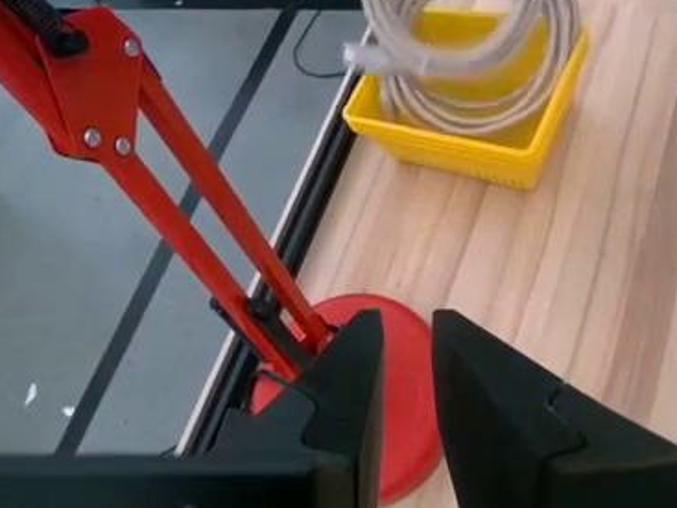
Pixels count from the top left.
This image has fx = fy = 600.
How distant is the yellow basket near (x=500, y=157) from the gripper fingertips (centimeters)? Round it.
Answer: From the end effector fingertips to the yellow basket near (x=500, y=157) it is 31cm.
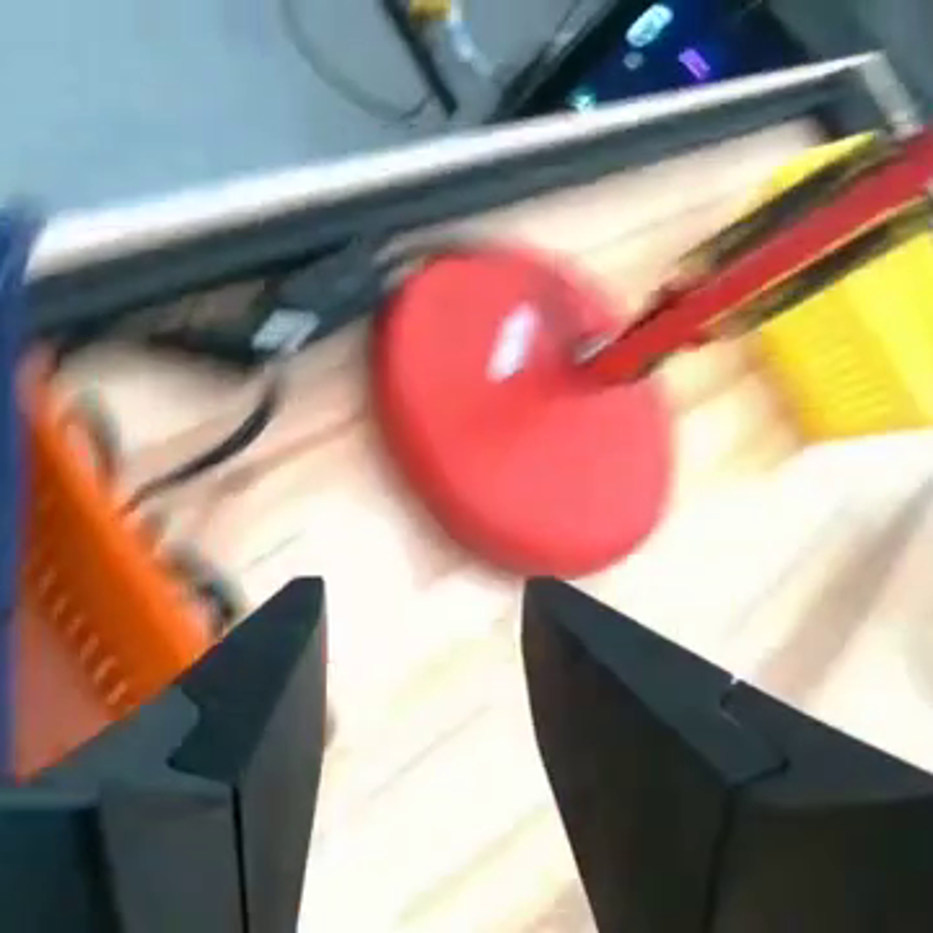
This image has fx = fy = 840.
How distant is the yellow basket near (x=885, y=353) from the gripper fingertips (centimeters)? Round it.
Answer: From the end effector fingertips to the yellow basket near (x=885, y=353) it is 40cm.
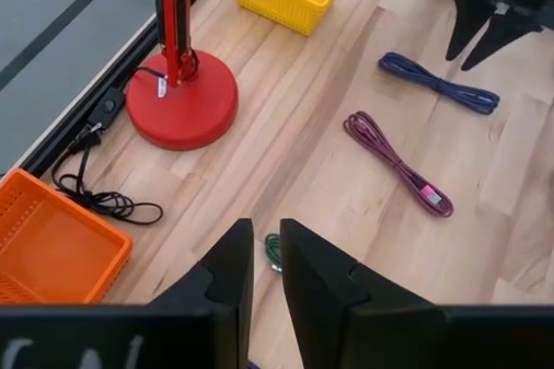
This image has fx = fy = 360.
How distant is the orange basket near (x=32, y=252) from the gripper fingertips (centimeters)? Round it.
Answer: From the end effector fingertips to the orange basket near (x=32, y=252) it is 38cm.
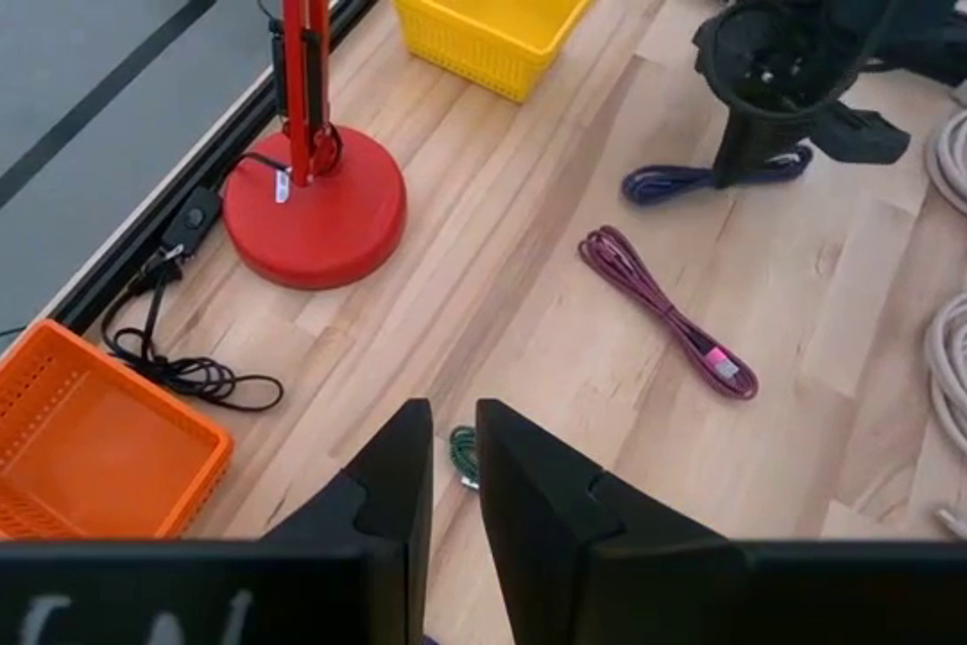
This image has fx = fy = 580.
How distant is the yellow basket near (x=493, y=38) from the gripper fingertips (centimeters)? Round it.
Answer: From the end effector fingertips to the yellow basket near (x=493, y=38) it is 44cm.
